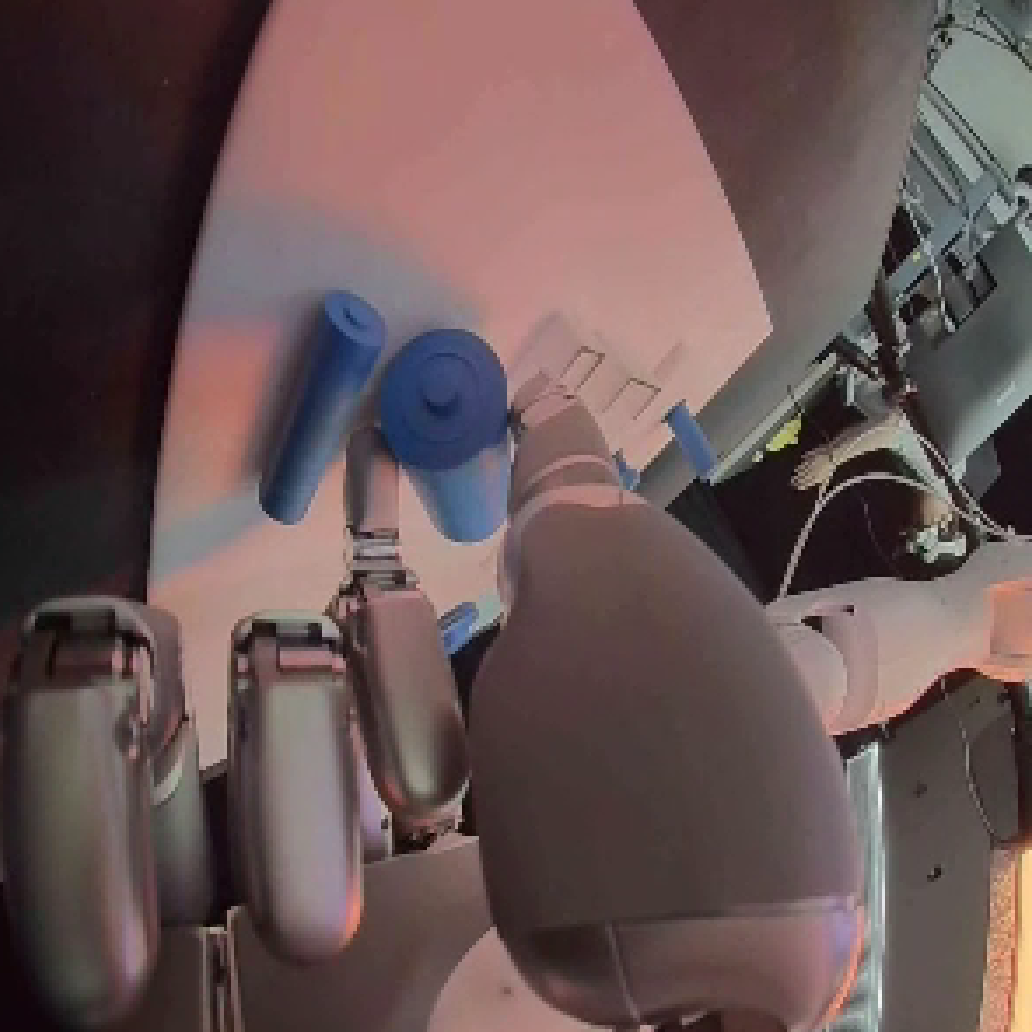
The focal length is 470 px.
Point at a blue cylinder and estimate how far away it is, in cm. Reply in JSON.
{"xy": [348, 337], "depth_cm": 8.6}
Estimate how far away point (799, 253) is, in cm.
22.6
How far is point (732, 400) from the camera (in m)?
0.419
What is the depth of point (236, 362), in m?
0.088
